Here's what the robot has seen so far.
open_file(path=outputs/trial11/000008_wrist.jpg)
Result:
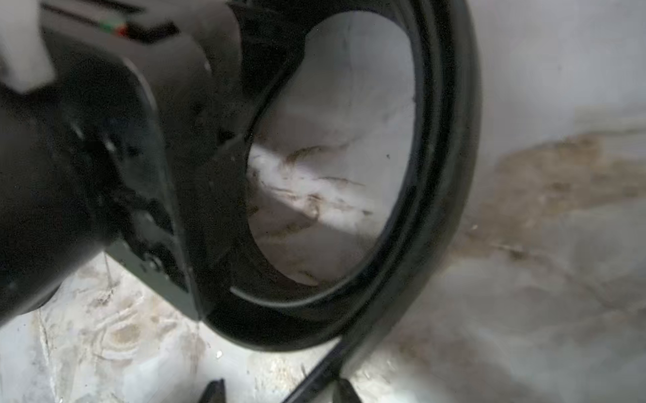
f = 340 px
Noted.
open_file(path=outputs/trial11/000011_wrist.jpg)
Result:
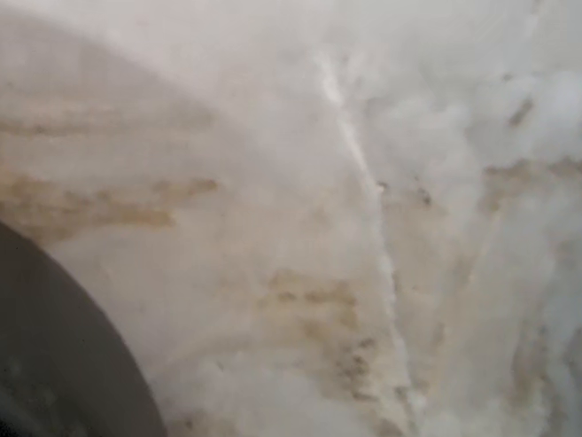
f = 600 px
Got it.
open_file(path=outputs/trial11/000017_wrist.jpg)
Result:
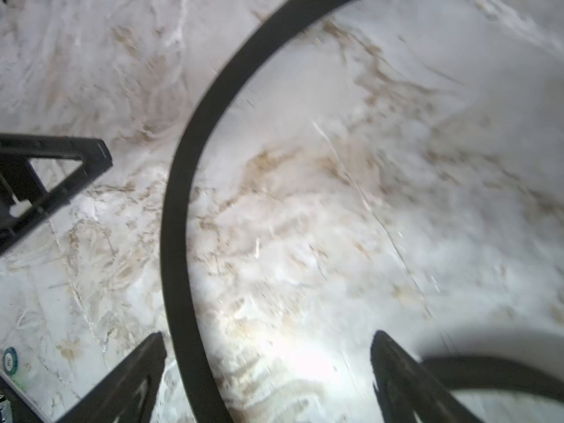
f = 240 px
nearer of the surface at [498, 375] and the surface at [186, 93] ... the surface at [498, 375]
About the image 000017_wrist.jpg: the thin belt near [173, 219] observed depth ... 0.243 m
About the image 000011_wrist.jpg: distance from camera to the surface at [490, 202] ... 0.101 m
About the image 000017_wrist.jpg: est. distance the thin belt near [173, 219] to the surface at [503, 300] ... 0.274 m
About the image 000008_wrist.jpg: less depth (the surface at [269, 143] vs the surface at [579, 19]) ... the surface at [579, 19]
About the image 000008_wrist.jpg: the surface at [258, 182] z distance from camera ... 0.152 m
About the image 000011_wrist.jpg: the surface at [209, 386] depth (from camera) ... 0.098 m
